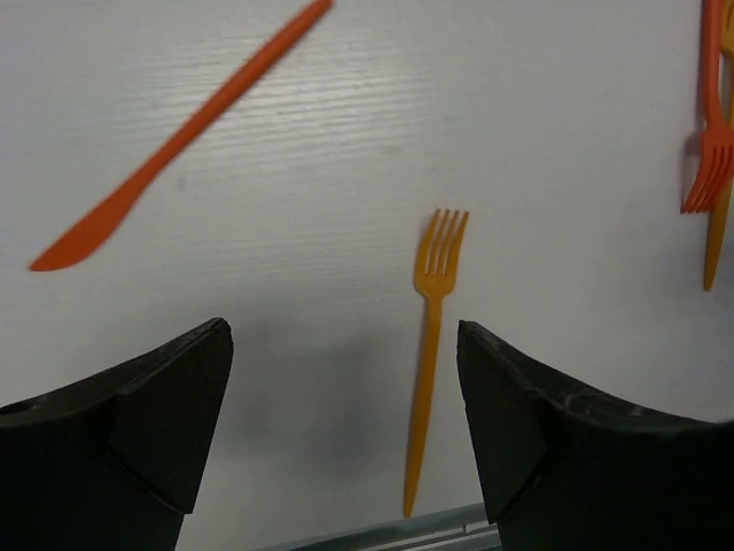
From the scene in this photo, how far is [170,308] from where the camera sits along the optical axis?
22.0cm

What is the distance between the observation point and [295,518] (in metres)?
0.25

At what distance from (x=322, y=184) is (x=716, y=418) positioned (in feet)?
0.97

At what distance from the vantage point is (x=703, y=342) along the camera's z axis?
27.1 centimetres

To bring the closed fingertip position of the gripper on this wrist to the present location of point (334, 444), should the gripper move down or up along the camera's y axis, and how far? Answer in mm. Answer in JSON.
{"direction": "down", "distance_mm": 73}

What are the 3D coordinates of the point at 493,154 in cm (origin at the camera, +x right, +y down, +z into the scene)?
(7.0, -6.5, 23.2)

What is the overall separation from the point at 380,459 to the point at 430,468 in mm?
31

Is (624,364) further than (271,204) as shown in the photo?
Yes

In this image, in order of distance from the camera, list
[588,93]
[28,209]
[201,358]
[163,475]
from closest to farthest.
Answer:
1. [163,475]
2. [201,358]
3. [28,209]
4. [588,93]

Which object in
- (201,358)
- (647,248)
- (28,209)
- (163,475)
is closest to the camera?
(163,475)

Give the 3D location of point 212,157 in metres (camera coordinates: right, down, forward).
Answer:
(-0.069, -0.058, 0.212)

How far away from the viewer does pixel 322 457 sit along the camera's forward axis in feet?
0.81

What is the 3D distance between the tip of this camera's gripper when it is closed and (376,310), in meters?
0.09

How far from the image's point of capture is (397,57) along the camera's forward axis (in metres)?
0.22

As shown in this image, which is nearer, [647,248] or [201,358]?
[201,358]

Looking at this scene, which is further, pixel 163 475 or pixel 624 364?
pixel 624 364

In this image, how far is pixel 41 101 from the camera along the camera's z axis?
0.646ft

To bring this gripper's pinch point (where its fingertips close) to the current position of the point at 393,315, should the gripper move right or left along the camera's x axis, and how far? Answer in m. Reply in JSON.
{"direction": "right", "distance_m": 0.024}

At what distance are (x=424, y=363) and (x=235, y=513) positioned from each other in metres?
0.13

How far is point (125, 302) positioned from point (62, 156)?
0.07 metres

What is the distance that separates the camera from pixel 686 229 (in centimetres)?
25.7

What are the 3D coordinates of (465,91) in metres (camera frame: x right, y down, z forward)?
(0.054, -0.095, 0.225)

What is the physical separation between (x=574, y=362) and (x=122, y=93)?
10.75 inches

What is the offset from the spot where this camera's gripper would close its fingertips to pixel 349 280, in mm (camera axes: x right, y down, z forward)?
(1, -16, 82)

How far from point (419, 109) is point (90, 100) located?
0.500 ft

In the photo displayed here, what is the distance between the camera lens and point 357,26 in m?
0.21

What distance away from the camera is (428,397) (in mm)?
248
